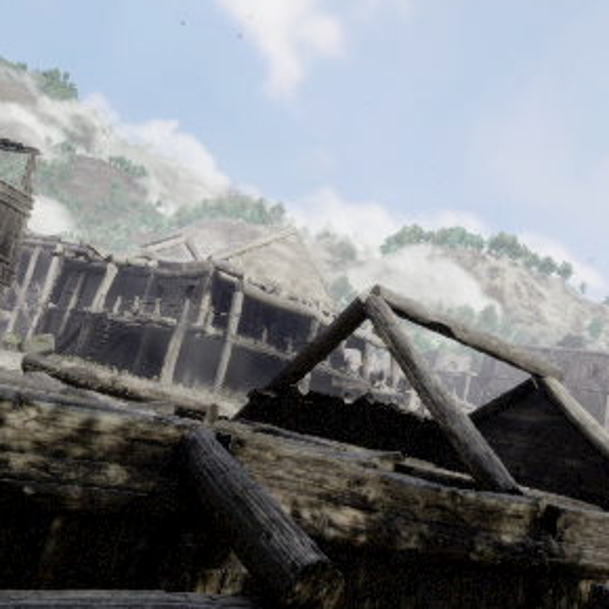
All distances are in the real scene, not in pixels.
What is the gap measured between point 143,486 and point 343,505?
2.14 metres

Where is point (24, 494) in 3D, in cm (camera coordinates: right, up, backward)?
(-216, -147, -531)

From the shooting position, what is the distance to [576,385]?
50.2 meters

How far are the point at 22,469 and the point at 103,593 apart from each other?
1.96 meters

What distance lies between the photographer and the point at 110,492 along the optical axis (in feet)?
18.4

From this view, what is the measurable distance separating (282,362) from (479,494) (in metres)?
23.8

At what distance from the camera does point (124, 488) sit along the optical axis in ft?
18.6

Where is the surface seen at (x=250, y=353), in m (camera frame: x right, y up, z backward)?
(-2.37, -2.22, -30.51)

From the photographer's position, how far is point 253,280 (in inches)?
1131

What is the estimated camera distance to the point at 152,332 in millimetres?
26900

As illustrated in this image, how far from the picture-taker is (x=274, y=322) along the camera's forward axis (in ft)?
103

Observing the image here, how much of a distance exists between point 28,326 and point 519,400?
44.3 m

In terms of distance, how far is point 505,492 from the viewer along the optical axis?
8655 millimetres

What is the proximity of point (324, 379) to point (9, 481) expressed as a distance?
27.3 metres

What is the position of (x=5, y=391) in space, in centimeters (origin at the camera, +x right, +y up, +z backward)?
(-253, -74, -583)

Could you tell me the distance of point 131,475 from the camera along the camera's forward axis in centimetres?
574

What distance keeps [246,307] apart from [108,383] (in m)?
17.2

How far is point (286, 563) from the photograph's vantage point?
4071 mm
